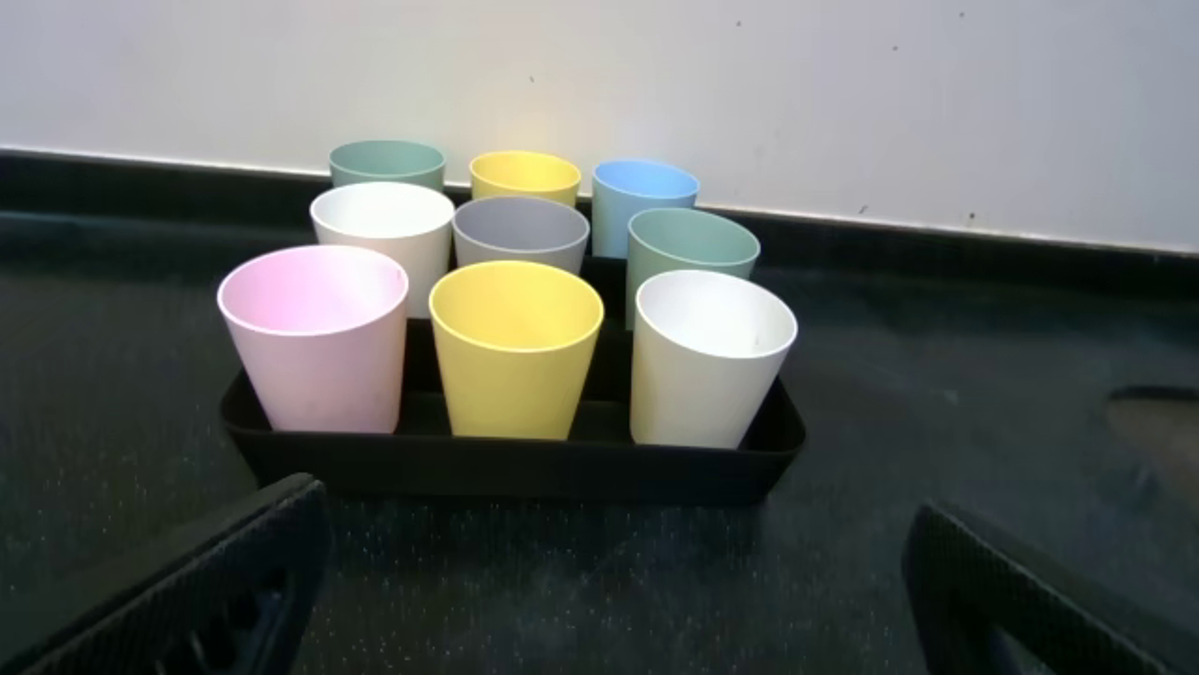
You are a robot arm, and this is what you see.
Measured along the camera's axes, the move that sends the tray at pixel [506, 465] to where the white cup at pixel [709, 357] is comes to 84 mm right, 48 mm up and 22 mm back.
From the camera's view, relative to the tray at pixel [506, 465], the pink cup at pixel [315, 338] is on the left.
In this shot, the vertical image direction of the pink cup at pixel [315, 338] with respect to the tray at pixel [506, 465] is up.
